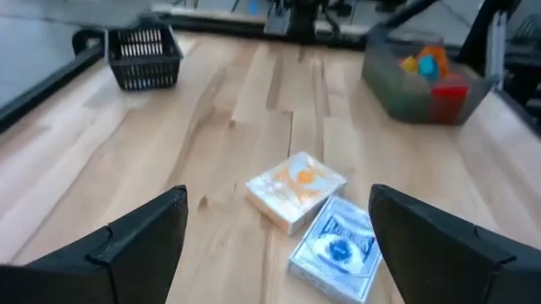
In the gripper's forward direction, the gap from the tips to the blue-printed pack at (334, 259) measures 0.117 meters.
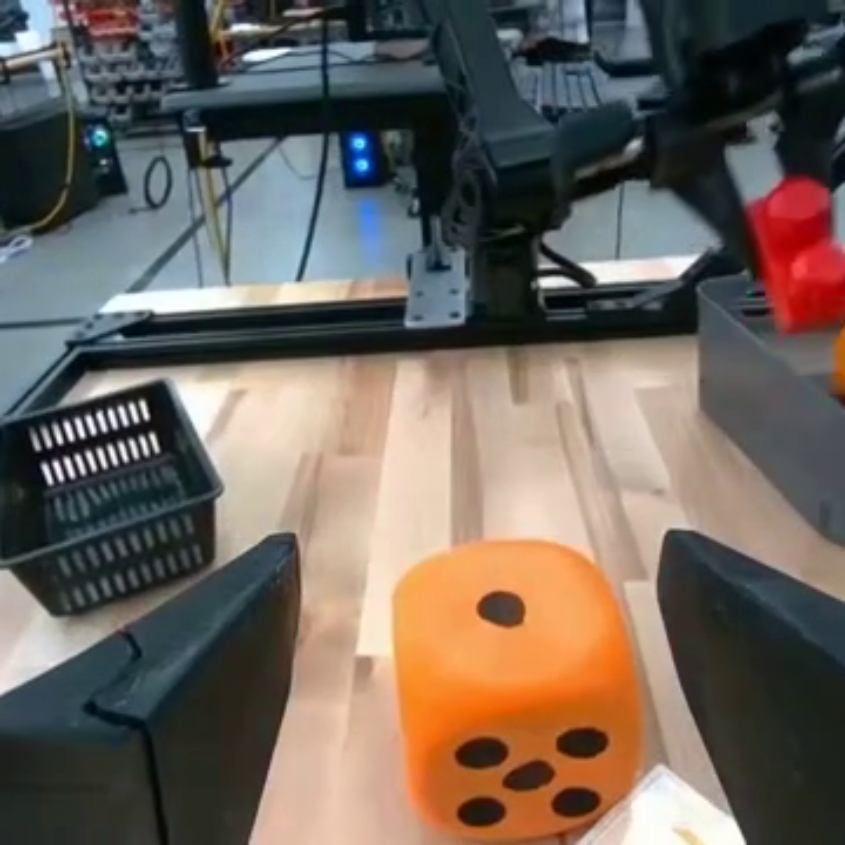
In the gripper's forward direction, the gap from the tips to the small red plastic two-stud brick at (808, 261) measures 0.237 meters.
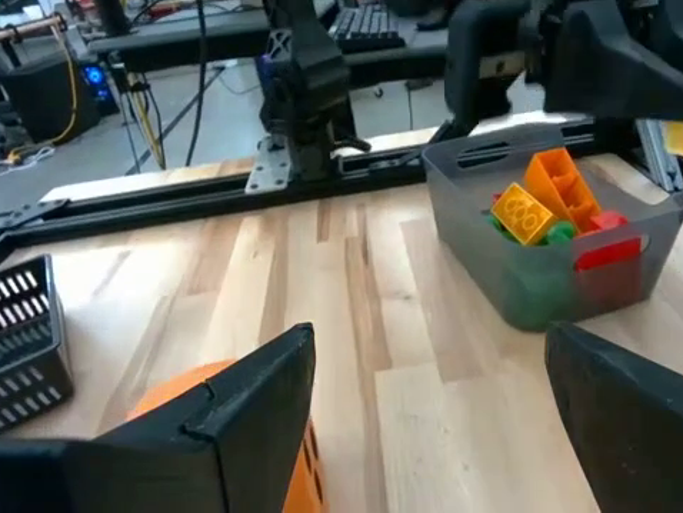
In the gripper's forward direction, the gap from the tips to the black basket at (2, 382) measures 0.150 meters.
